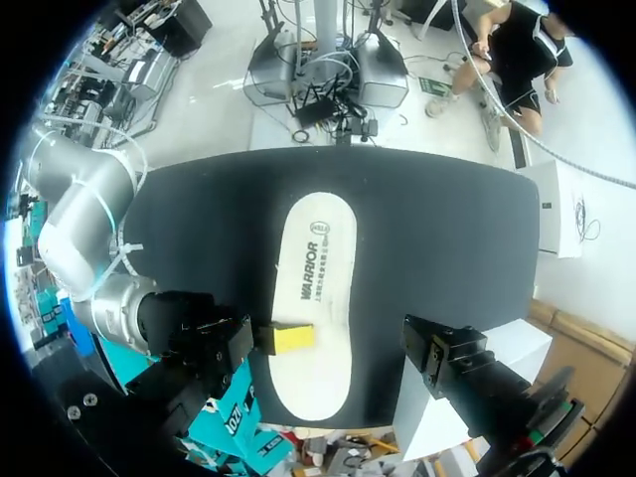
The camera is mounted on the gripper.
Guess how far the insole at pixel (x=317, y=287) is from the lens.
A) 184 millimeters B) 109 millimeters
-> A)
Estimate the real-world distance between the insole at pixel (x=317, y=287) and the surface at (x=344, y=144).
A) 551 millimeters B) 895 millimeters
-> B)
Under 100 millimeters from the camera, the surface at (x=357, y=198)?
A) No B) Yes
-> A)
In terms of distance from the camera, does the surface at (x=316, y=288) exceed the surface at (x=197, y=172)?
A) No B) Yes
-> A)
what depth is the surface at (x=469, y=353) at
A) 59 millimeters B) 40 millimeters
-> A)
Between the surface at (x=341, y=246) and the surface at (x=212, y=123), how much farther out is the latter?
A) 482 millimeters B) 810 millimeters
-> B)
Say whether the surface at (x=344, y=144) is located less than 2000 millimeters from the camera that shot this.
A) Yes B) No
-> A)
